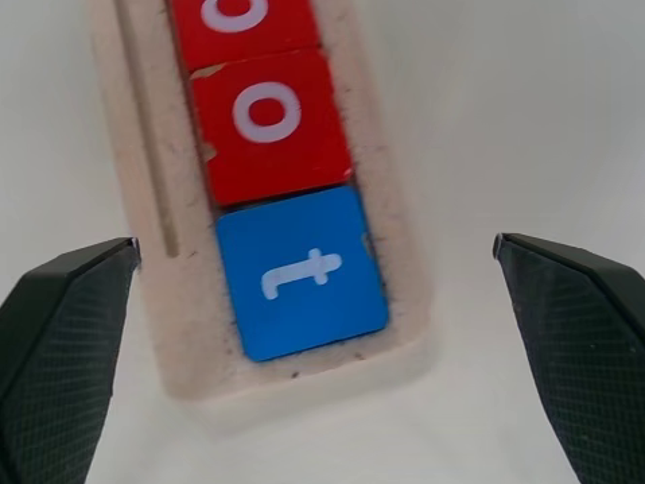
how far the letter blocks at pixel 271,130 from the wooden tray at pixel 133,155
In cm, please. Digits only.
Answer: 3.3
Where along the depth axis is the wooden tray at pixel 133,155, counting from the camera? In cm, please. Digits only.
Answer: 12.4
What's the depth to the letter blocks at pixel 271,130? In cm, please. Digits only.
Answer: 11.8
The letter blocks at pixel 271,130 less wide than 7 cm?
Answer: Yep.
